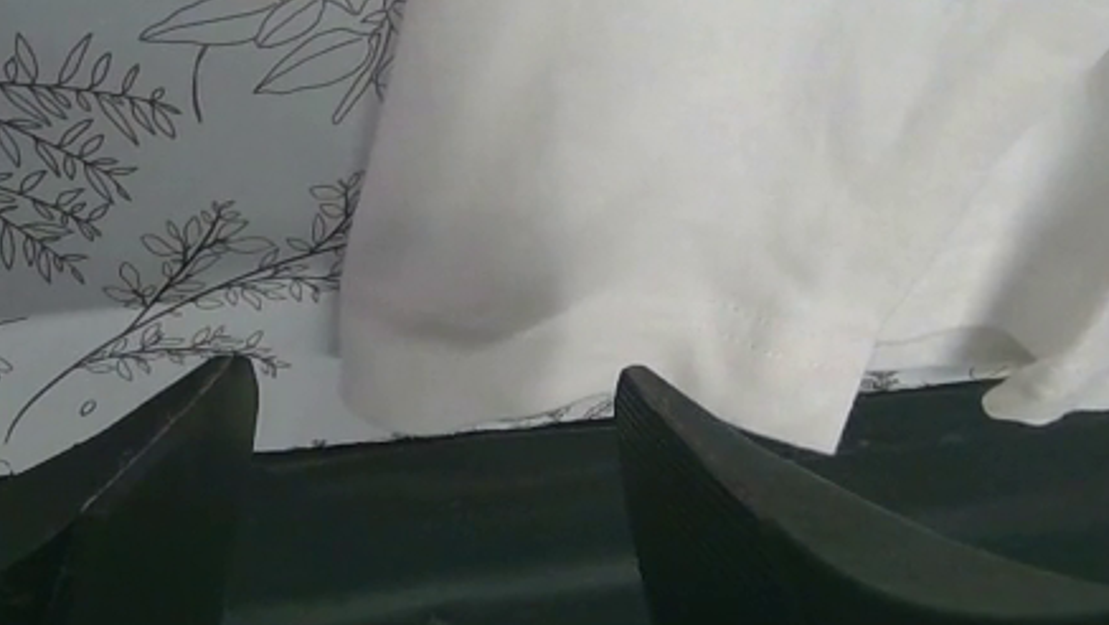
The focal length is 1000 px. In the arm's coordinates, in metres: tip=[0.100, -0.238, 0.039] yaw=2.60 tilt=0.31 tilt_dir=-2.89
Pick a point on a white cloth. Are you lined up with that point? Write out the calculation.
White cloth: at (836, 29)
Going straight down, the gripper lands at: (393, 277)
Offset right in the image ≈ 0.070 m
Offset up in the image ≈ 0.041 m
Image right, in the arm's axes = (cos(yaw), sin(yaw)) = (cos(2.60), sin(2.60)) = (-0.857, 0.516)
Image up, in the arm's axes = (-sin(yaw), cos(yaw)) = (-0.516, -0.857)
Move = offset right × image right + offset up × image up = 0.070 × (-0.857, 0.516) + 0.041 × (-0.516, -0.857) = (-0.081, 0.001) m
New position = tip + move = (0.100, -0.238) + (-0.081, 0.001) = (0.019, -0.237) m
Distance to move = √((-0.081)² + 0.001²) = 0.081 m
Lined up (within 0.02 m)? 0.081 ≥ 0.02, so no
